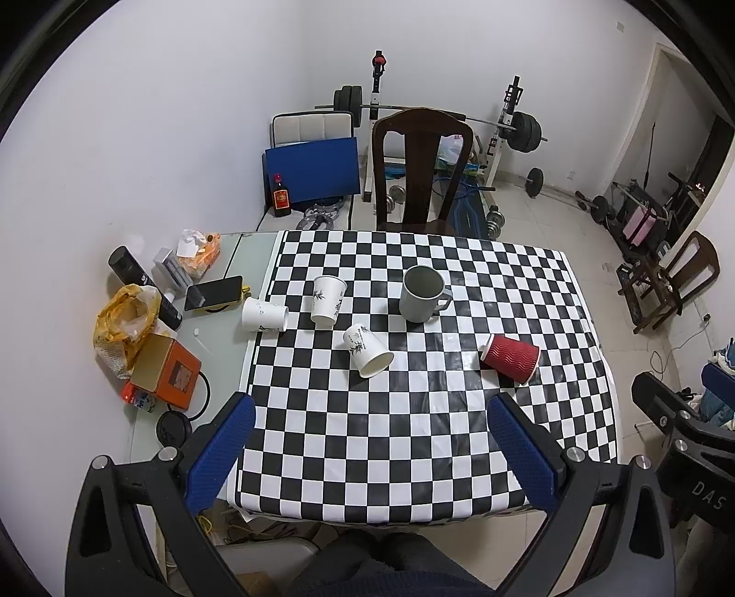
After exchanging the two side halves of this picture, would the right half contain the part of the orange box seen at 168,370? yes
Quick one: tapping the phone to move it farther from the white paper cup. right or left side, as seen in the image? right
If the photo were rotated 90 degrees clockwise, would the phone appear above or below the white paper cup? above
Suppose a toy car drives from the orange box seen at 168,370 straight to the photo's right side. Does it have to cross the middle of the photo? yes
